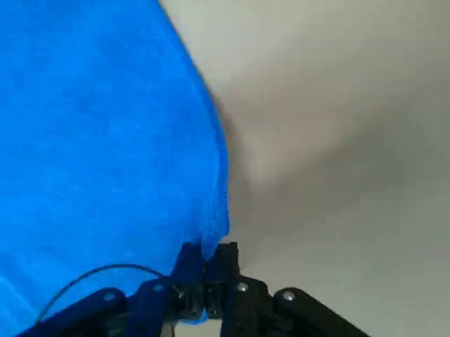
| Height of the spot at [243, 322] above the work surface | 4.5 inches |
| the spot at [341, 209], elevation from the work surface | 0.0 inches |
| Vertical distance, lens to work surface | 6.9 inches |
